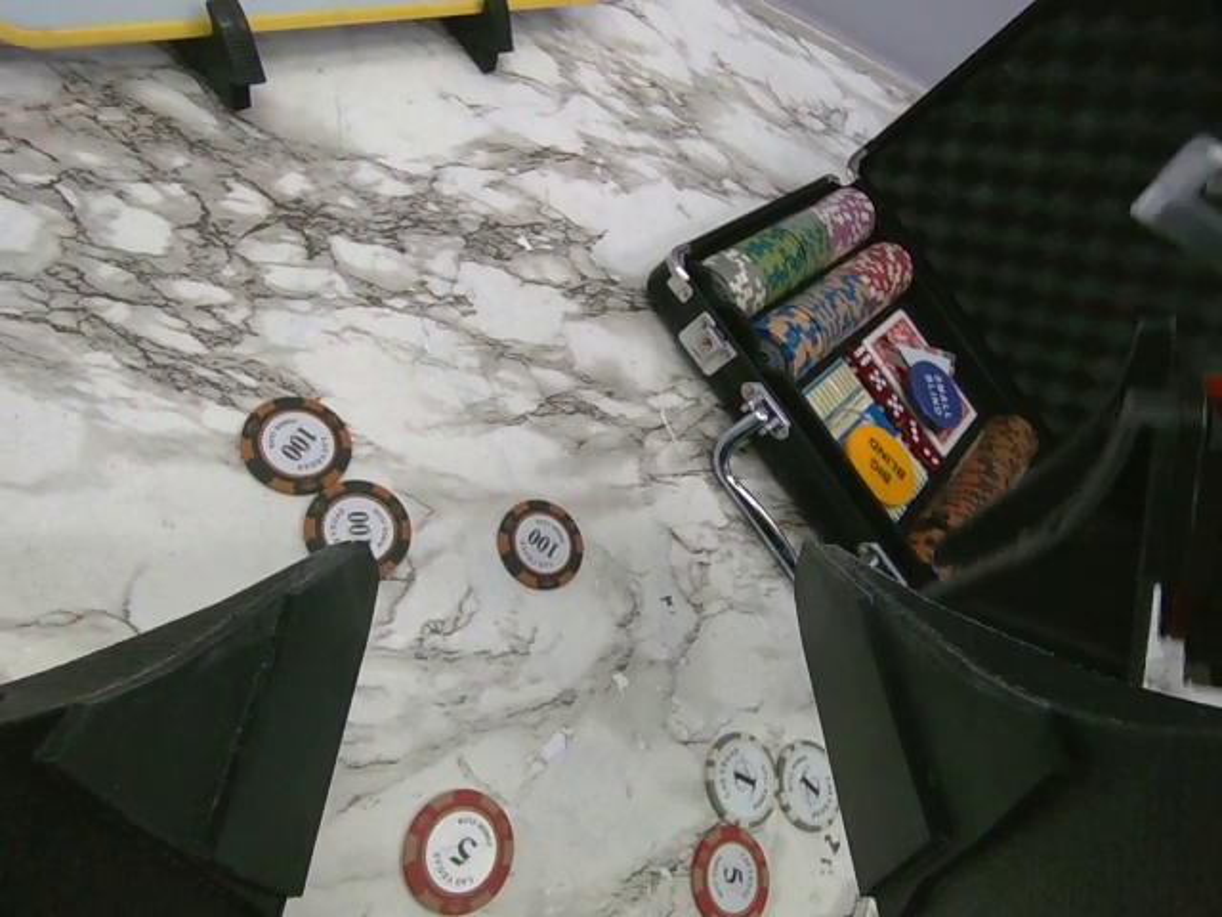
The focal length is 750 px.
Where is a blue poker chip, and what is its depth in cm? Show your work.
Location: (936, 392)
Endpoints: (918, 361), (952, 427)
Size in the image = sqrt((952 - 918)^2 + (427 - 361)^2) = 74 px
Physical size ≈ 4.7 cm
Distance = focal length * physical size / size in the image = 750 * 4.7 / 74 = 47.6 cm
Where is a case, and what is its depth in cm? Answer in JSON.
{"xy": [1007, 180], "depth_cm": 48.0}
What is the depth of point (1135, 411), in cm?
19.2
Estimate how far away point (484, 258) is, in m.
0.37
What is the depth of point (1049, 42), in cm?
44.1
